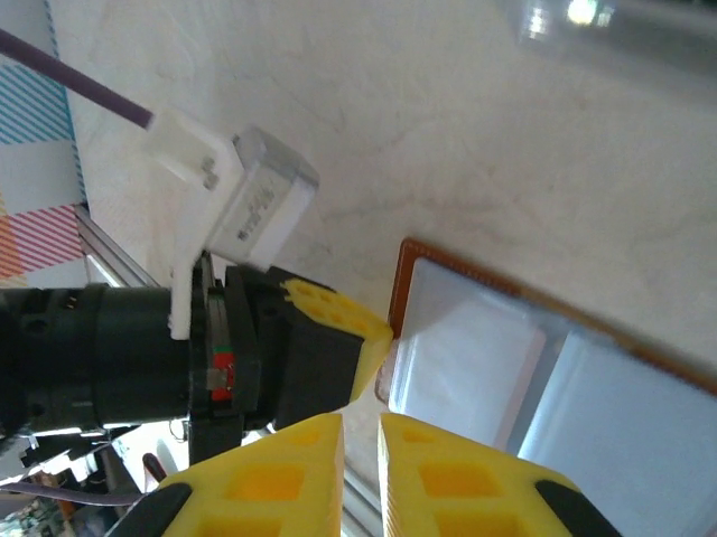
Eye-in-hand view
nearest pick (the spot at (676, 138), the spot at (68, 424))	spot at (676, 138)
the spot at (166, 124) depth from viewpoint (millimetres)	160
closest between the spot at (538, 54) and the spot at (39, 457)	spot at (538, 54)
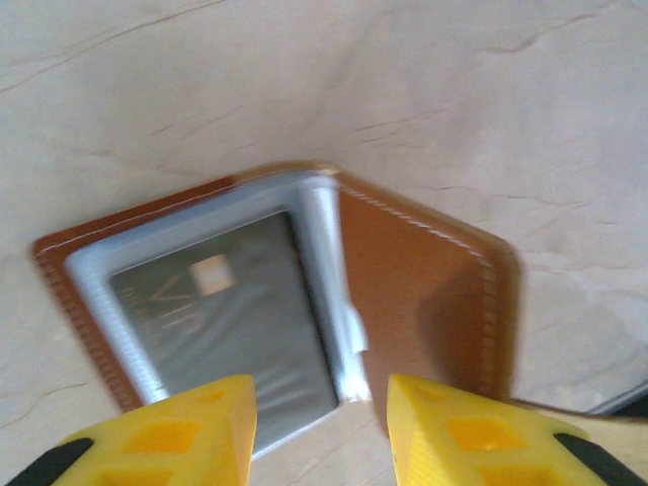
nearest pick (the spot at (435, 37), the spot at (59, 199))	spot at (59, 199)
the spot at (97, 360) depth from viewpoint (millimetres)	128
closest between the spot at (156, 72) and the spot at (221, 223)	spot at (156, 72)
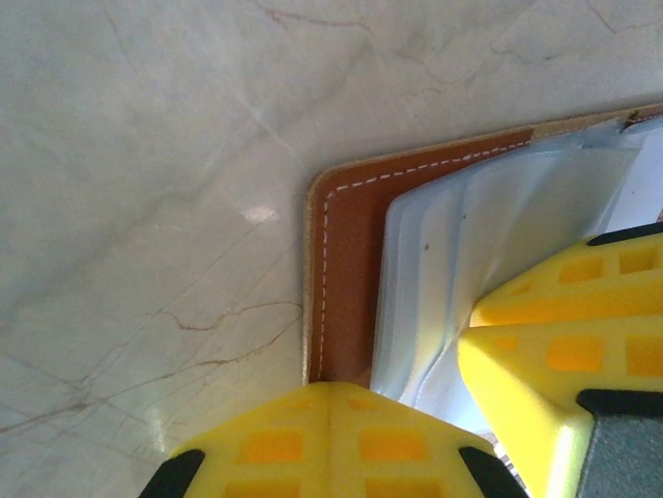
nearest pick (the spot at (508, 438), the spot at (635, 98))	spot at (508, 438)
the spot at (351, 101) depth from viewpoint (millimetres)	64
closest between the spot at (463, 127) and the spot at (604, 167)	spot at (463, 127)
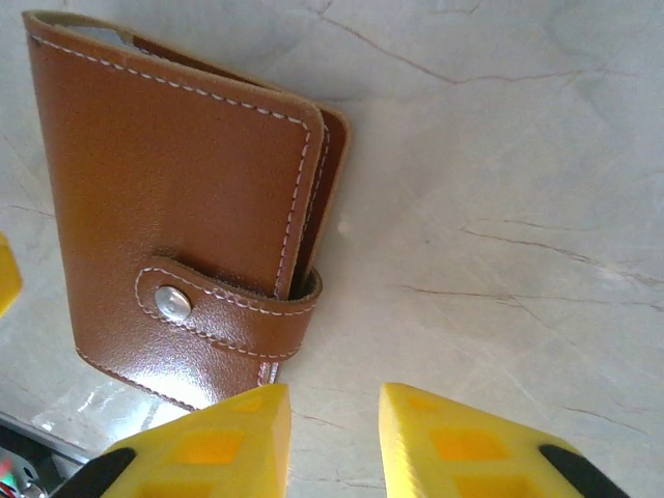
the spot at (225, 197) depth from viewpoint (millimetres)	85
